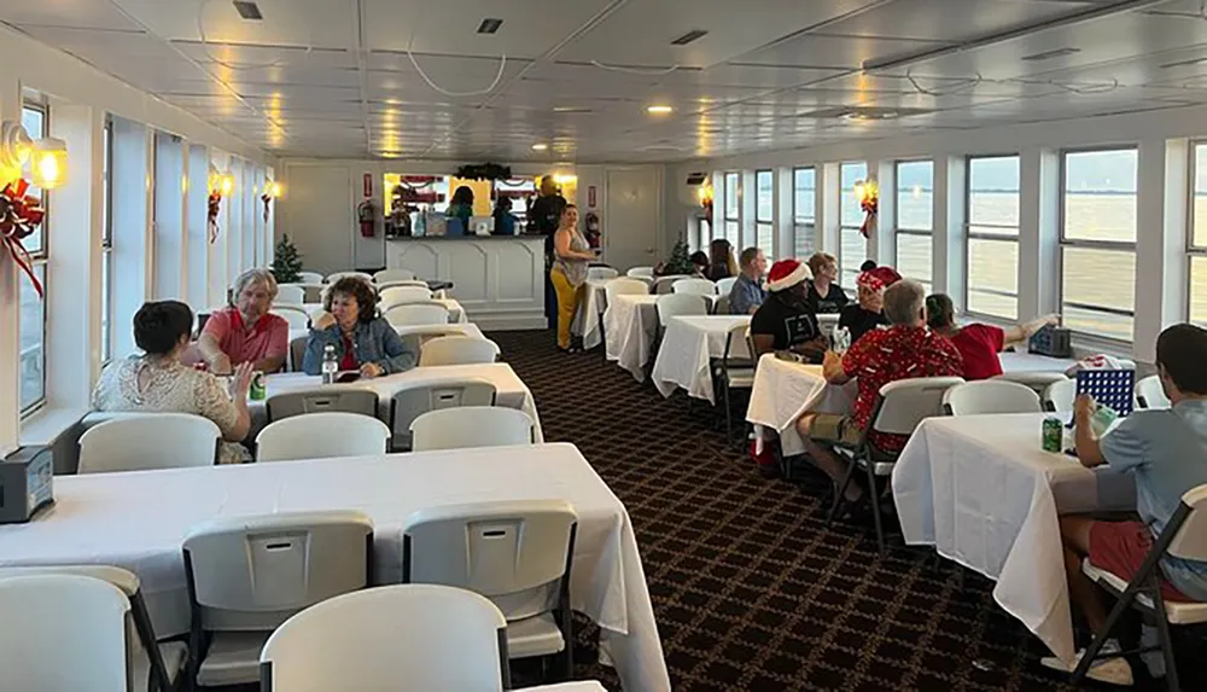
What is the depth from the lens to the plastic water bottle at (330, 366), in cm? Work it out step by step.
Opposite edges: (329, 344), (329, 384)
True span across the view ≈ 17.8 cm
Span in the image = 384 − 344 = 40 px
Focal length ≈ 1080 px
Distance = focal length × true span ÷ span in the image = 1080 × 17.8 ÷ 40 = 480.6 cm
